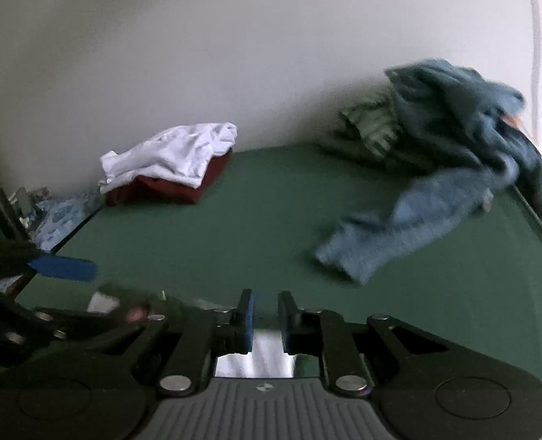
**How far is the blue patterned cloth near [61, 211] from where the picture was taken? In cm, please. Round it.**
71cm

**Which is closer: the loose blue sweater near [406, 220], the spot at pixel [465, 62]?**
the loose blue sweater near [406, 220]

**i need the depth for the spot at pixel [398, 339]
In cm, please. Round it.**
8cm

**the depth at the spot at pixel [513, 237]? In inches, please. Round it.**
9in

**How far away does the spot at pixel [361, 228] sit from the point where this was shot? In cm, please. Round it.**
31cm

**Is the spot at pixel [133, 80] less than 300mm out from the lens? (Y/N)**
N

